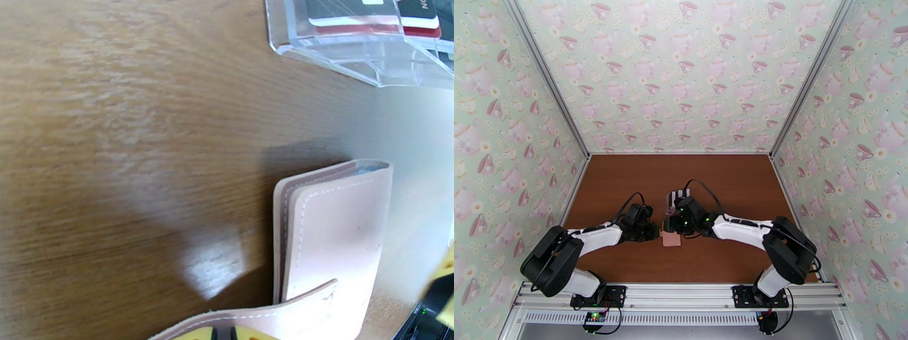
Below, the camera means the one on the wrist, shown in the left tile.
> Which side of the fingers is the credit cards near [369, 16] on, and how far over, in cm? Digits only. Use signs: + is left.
-4.6
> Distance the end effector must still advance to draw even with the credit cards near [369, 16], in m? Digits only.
0.029
